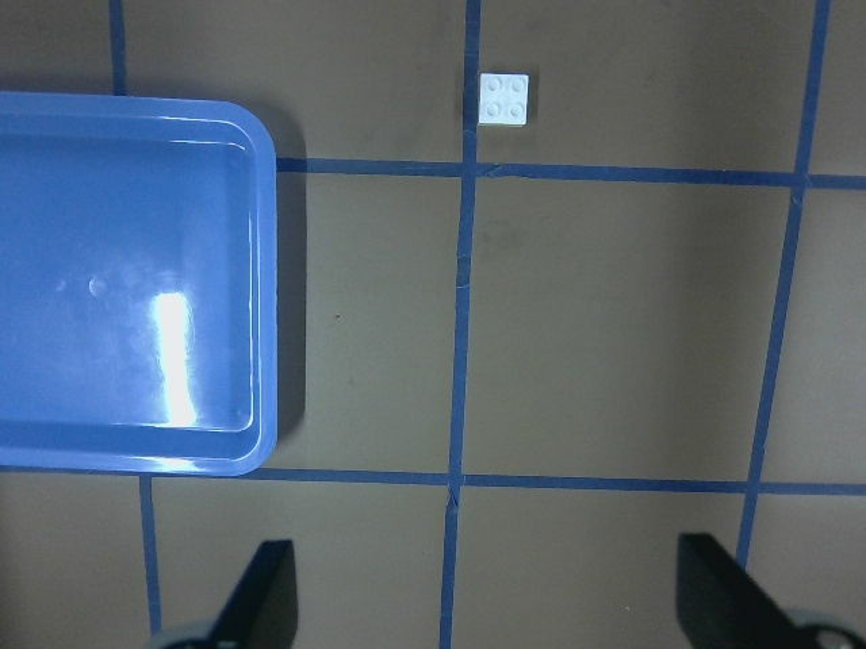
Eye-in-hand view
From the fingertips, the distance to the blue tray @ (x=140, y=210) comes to 39 centimeters.
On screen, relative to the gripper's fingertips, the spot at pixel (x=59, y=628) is lower.
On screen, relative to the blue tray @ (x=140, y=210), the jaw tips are lower.
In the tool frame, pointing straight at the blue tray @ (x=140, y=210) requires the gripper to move up.
